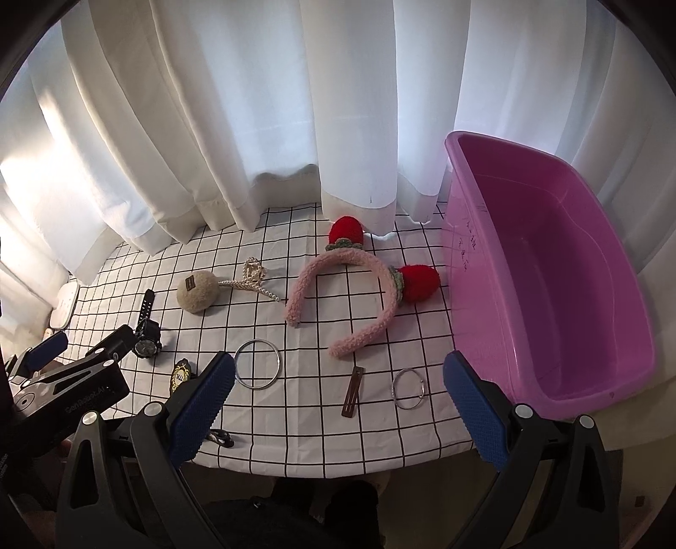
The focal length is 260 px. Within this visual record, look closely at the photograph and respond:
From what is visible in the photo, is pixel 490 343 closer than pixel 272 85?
Yes

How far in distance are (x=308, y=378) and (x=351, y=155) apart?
0.966ft

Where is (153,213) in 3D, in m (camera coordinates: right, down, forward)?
(-0.347, -0.136, 0.381)

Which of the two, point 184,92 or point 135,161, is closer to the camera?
point 184,92

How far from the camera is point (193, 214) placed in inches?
17.23

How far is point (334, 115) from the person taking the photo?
261mm

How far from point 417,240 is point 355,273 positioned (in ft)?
0.413

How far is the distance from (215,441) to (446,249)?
1.435 feet

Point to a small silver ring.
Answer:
(409, 389)

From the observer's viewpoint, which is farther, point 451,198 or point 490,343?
point 451,198

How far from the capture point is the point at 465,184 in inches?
9.02

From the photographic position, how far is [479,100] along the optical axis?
272 millimetres

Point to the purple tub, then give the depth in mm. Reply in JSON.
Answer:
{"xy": [549, 270], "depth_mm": 352}

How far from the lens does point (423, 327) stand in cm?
35.1

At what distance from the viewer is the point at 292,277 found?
0.405 meters

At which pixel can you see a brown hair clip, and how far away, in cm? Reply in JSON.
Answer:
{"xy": [353, 392], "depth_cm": 31.2}

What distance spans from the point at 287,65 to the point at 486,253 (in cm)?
33.5

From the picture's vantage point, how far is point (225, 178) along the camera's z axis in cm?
34.7

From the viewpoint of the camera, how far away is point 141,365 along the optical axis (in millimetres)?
339

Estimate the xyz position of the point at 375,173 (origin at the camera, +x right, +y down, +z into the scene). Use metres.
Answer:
(0.048, -0.150, 0.322)
